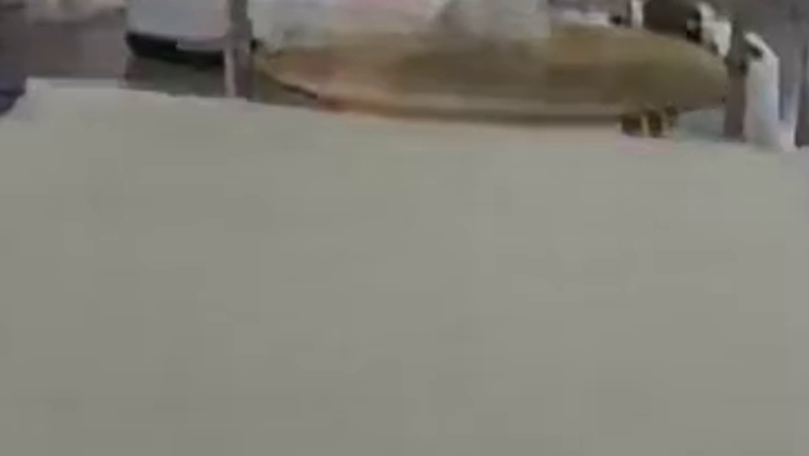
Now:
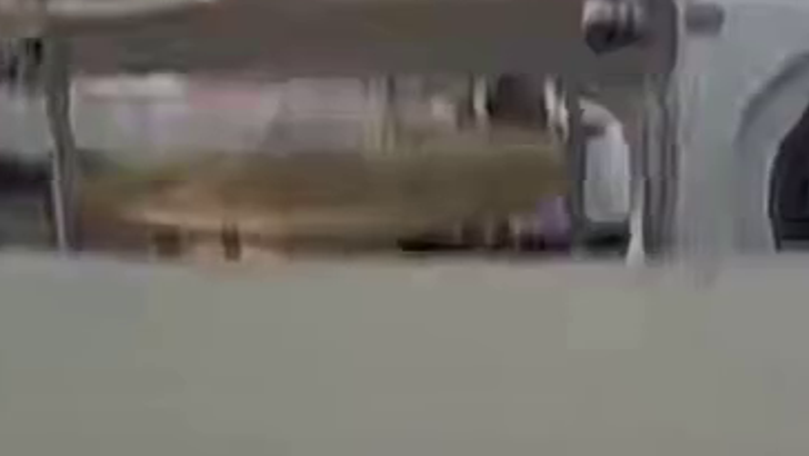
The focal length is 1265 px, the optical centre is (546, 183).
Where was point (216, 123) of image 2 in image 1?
[384, 11]
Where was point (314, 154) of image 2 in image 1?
[481, 45]
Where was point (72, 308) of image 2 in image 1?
[282, 148]
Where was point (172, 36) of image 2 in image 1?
out of view
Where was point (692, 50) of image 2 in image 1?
out of view
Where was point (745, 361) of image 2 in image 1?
out of view
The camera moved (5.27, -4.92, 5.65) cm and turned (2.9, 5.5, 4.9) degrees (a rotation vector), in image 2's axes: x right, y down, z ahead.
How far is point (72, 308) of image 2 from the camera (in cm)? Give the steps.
Same point in image 1: (282, 148)
Lens distortion: too large to triangulate
Depth ≈ 88.4 cm
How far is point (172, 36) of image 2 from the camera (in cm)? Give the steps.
Same point in image 1: out of view, so can't triangulate
Depth ≈ 158.4 cm
